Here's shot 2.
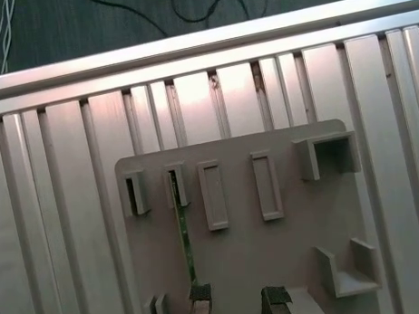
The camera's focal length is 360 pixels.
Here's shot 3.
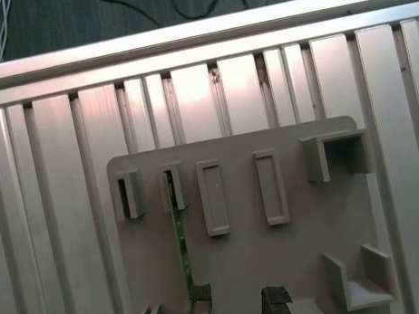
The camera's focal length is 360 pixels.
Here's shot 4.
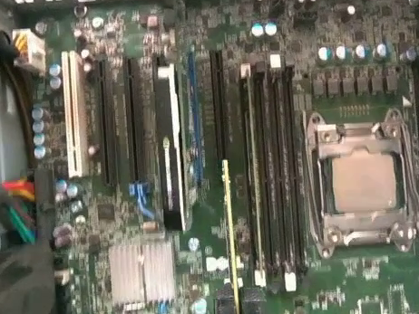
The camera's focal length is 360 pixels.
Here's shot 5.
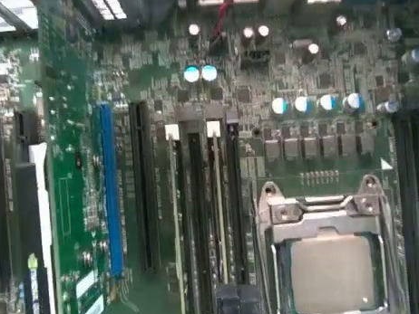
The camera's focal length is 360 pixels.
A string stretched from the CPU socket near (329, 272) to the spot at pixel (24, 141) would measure 176mm.
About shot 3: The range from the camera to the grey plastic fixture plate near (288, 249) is 288mm.
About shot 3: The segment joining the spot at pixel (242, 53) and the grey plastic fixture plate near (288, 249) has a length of 167mm.
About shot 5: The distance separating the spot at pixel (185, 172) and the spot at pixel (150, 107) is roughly 41mm.
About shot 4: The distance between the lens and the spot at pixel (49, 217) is 249mm.
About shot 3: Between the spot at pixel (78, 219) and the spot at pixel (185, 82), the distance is 145mm.
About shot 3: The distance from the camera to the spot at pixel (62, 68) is 305mm.
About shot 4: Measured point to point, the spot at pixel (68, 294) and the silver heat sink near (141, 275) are 57mm apart.
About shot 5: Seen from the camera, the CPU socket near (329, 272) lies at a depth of 189mm.
